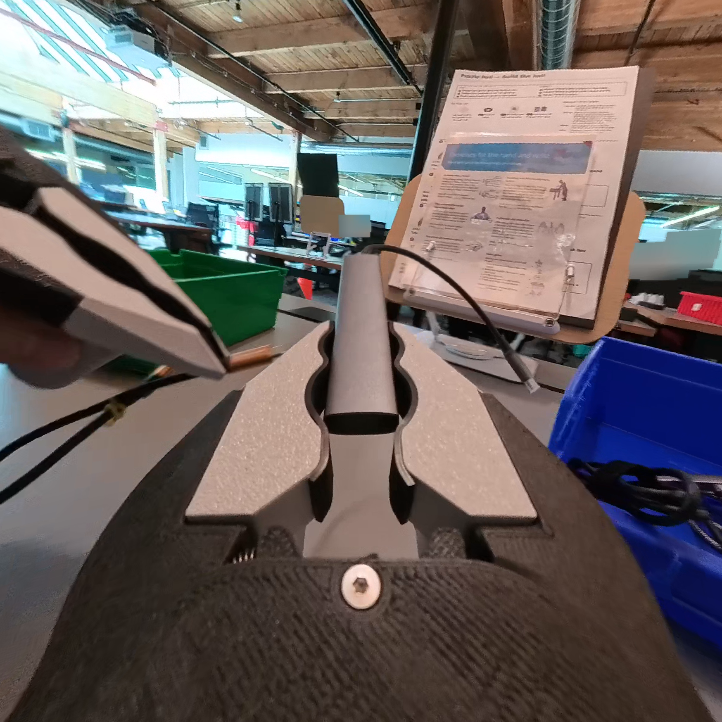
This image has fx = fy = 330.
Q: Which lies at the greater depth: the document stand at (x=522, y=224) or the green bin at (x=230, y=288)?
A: The document stand, I'd say.
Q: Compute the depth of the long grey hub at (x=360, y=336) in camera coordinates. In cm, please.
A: About 11.7 cm from the camera.
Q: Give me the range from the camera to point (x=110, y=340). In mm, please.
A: 124 mm, roughly.
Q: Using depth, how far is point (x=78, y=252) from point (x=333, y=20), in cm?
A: That's roughly 588.6 cm.
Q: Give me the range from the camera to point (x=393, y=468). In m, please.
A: 0.079 m, roughly.
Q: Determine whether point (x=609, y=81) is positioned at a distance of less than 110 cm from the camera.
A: yes
